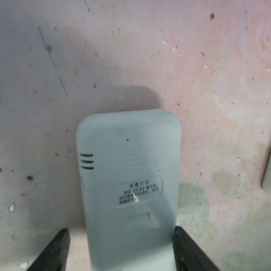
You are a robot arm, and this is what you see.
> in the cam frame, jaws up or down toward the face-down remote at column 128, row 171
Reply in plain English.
Pointing the TCP at the face-down remote at column 128, row 171 means moving it in the image up.
